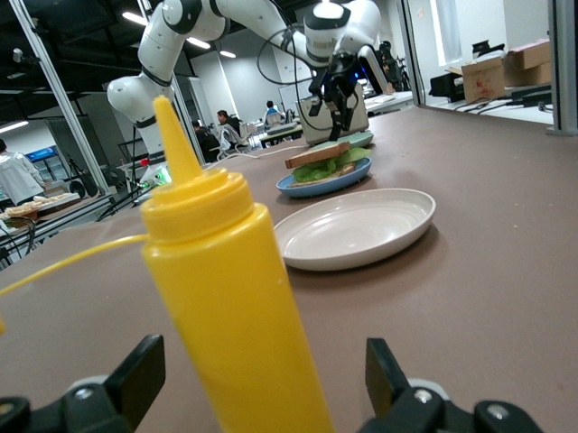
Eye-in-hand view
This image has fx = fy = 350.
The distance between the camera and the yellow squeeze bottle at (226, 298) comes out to 13.1 centimeters.
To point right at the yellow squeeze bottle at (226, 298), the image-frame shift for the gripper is up.
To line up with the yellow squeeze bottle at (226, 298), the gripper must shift left.
